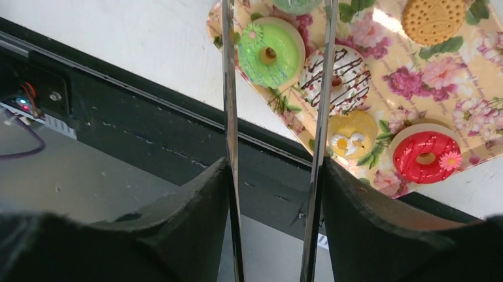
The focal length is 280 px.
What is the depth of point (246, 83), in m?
0.332
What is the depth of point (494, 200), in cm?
32.9
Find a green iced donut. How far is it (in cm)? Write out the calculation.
Location: (270, 47)
Endpoints: (249, 24), (290, 78)
Apparent size = √((290 - 249)² + (78 - 24)²) = 68 px
Physical size ≈ 6.3 cm
Distance from the camera = focal length × physical size / apparent size = 280 × 6.3 / 68 = 25.9 cm
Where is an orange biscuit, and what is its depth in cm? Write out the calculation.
Location: (433, 14)
Endpoints: (408, 3), (459, 28)
Apparent size = √((459 - 408)² + (28 - 3)²) = 57 px
Physical size ≈ 4.9 cm
Distance from the camera = focal length × physical size / apparent size = 280 × 4.9 / 57 = 24.1 cm
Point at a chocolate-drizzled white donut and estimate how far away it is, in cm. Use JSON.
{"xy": [351, 72], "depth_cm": 25.8}
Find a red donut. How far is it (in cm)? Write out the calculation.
Location: (424, 145)
Endpoints: (424, 124), (428, 183)
Apparent size = √((428 - 424)² + (183 - 124)²) = 59 px
Physical size ≈ 6.4 cm
Distance from the camera = focal length × physical size / apparent size = 280 × 6.4 / 59 = 30.4 cm
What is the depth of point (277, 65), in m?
0.274
